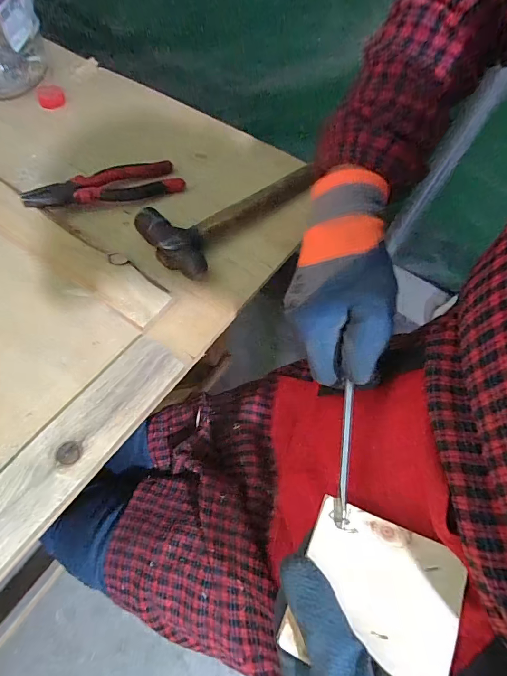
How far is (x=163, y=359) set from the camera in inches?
13.71

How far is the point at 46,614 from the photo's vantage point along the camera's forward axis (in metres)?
0.67

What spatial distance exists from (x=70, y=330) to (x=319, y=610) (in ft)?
1.06

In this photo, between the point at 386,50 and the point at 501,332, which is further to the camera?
the point at 386,50

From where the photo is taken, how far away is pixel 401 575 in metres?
0.23

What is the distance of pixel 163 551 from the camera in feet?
1.23

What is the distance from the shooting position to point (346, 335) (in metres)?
0.28

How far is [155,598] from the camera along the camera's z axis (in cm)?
35.7

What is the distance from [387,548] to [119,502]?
356mm

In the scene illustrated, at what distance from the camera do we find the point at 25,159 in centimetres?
47.2

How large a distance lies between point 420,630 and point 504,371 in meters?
0.15

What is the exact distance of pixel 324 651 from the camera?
19.0 cm

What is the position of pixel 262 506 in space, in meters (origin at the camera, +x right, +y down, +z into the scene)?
(0.007, 0.178, 0.378)

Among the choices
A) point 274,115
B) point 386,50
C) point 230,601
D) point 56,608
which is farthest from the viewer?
point 274,115

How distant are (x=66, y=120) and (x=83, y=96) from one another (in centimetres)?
4.7

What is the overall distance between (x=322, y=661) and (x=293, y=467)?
0.18 meters

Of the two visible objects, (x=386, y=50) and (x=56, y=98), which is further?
(x=56, y=98)

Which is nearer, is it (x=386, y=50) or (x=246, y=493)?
(x=386, y=50)

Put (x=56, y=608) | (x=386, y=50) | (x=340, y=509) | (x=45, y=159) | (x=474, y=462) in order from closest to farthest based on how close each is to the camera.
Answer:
1. (x=474, y=462)
2. (x=340, y=509)
3. (x=386, y=50)
4. (x=45, y=159)
5. (x=56, y=608)

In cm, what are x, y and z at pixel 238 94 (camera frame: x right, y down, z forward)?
(-4.3, -54.0, 85.3)

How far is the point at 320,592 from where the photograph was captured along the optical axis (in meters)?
0.21

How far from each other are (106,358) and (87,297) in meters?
0.07

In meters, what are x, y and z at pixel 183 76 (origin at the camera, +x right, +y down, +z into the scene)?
(-0.174, -0.612, 0.886)
